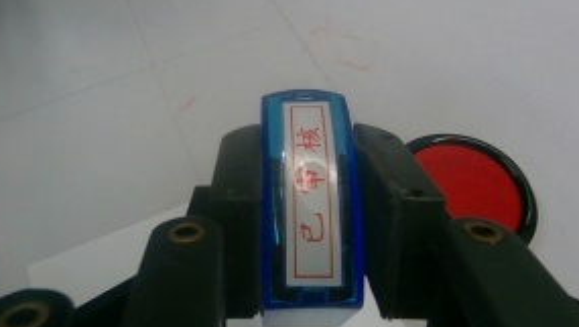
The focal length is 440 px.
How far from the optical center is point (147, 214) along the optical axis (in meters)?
0.222

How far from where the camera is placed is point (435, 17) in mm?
287

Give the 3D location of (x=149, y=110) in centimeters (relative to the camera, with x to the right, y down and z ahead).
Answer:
(-8.3, -3.1, 25.5)

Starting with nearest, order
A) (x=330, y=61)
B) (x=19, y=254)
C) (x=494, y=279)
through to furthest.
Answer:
(x=494, y=279) → (x=19, y=254) → (x=330, y=61)

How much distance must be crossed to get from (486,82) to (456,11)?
0.062m

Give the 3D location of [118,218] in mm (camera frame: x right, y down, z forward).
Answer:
(-87, 28, 221)

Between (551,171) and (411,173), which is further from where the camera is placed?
(551,171)

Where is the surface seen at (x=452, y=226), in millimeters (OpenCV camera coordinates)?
(26, 10, 74)

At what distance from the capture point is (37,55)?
11.04 inches

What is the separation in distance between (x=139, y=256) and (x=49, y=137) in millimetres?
97

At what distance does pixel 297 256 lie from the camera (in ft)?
0.262

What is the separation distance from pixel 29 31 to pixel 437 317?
320 mm

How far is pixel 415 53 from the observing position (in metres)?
0.272

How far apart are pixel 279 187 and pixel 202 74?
20.0 cm

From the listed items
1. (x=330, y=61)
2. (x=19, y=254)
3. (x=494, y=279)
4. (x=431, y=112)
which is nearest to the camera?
(x=494, y=279)

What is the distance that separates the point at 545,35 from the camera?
0.907 ft

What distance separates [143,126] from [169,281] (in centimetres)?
20.5

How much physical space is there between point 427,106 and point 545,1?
4.90 inches

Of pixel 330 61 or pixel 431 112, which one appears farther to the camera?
pixel 330 61

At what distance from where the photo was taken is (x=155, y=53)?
0.278m

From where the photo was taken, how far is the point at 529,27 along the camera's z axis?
0.280 m

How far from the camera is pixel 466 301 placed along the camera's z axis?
63 millimetres

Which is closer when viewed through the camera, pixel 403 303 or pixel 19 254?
pixel 403 303
